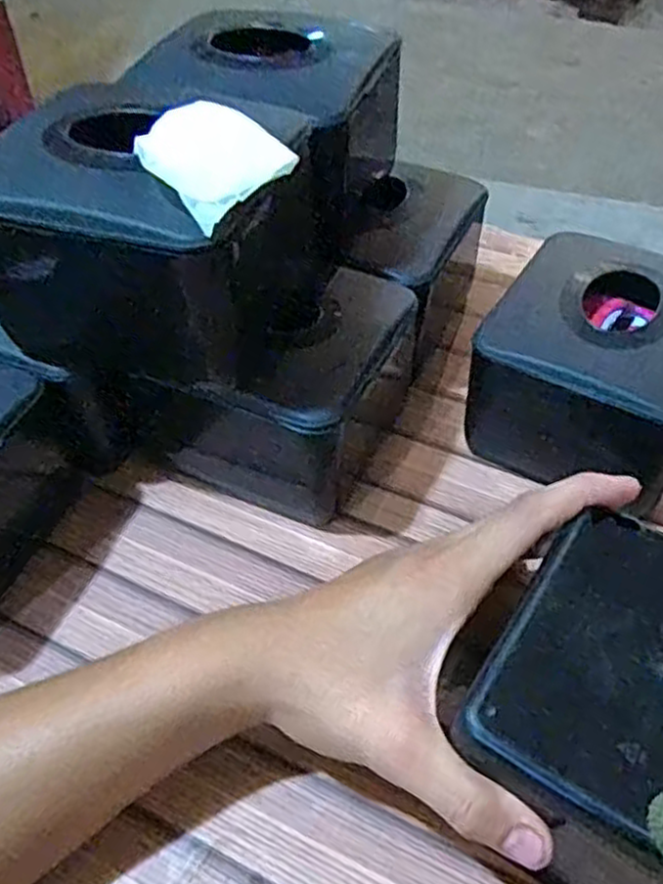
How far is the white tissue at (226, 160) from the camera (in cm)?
29.8
